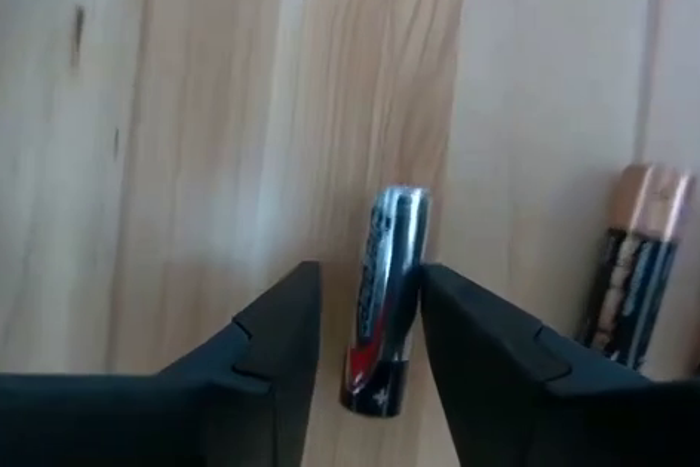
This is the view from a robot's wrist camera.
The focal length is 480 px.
> Does a push to the right in the image carry the copper-ended battery at column 636, row 277 away from or toward the silvery battery at column 381, row 294?
away from
> Which way should the copper-ended battery at column 636, row 277 slide to get farther from the centre of the photo, right or left?
right
